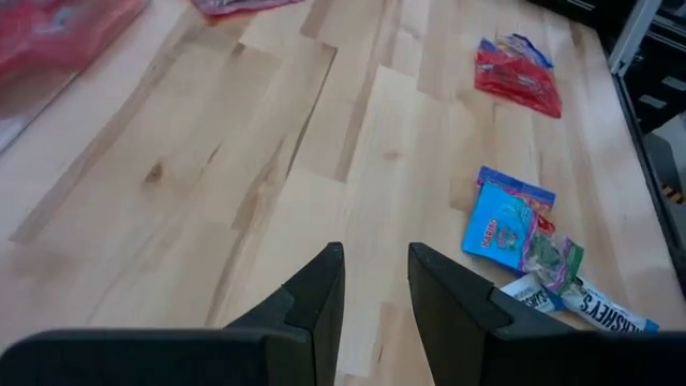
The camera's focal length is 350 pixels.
Prompt: Depth to the spot at pixel (491, 183), please.
Response: roughly 29.8 centimetres

Prompt: depth from camera for the spot at pixel (74, 295)
Response: roughly 18.7 centimetres

Prompt: Is the gap between the camera and the spot at pixel (552, 40) smaller than 90 centimetres?
Response: yes

Prompt: What's the z-distance of the spot at pixel (422, 222) from the camera?
Response: roughly 27.1 centimetres

Prompt: Pick the nearer of the spot at pixel (150, 148) and the spot at pixel (493, 204).
Response: the spot at pixel (150, 148)

